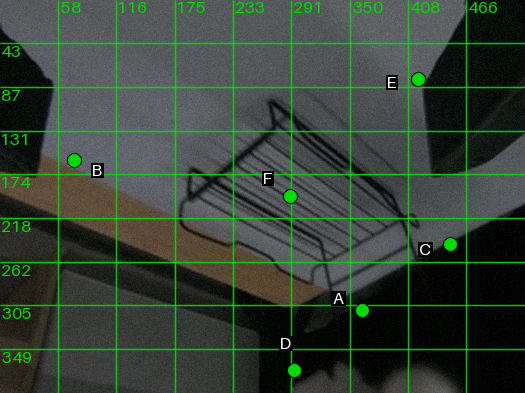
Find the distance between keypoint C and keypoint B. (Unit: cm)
Approximately 154.7 cm.
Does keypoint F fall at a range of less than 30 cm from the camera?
Nope.
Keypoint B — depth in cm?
Approximately 39.6 cm.
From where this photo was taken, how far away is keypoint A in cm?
Approximately 178.7 cm.
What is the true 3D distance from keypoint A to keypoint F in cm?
Approximately 145.9 cm.
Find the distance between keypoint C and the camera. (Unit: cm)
Approximately 164.2 cm.
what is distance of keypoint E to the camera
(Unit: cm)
Approximately 35.9 cm.
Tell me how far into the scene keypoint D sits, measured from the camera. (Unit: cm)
Approximately 153.2 cm.
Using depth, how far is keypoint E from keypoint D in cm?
Approximately 137.1 cm.
